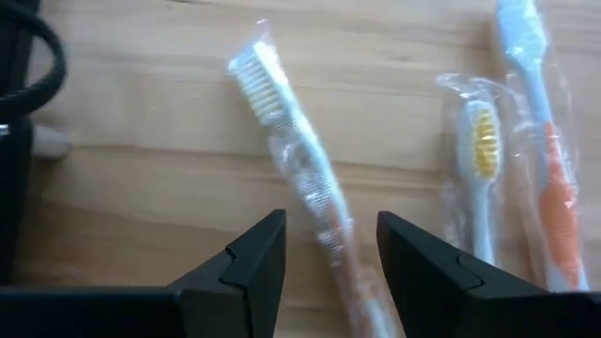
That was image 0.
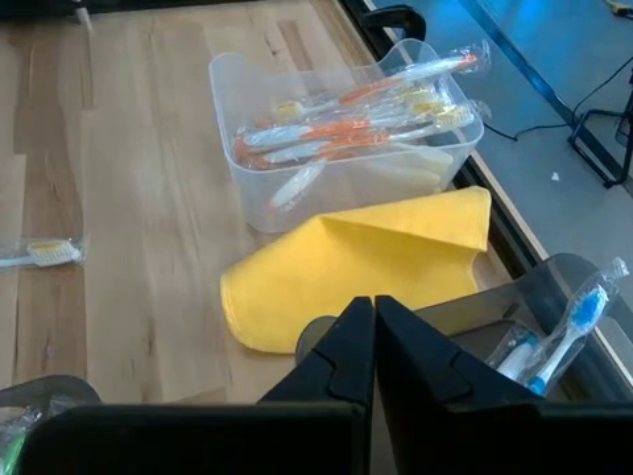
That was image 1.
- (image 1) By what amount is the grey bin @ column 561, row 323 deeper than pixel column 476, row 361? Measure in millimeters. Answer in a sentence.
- I'd say 181 millimeters.
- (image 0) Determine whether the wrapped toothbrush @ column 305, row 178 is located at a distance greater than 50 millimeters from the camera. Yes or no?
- Yes.
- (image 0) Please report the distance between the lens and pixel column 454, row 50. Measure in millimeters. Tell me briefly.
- Roughly 123 millimeters from the viewpoint.
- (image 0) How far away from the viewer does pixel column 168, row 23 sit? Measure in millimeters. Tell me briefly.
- Somewhere near 123 millimeters.
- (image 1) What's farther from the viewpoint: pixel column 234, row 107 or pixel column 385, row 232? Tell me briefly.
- Pixel column 234, row 107, I'd say.
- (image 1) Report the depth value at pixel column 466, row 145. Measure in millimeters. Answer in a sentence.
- I'd say 318 millimeters.
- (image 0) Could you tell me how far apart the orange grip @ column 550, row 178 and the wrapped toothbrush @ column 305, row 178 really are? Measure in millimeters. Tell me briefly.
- roughly 89 millimeters
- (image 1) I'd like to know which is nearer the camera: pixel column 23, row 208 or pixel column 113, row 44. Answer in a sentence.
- Pixel column 23, row 208 is the nearer one.
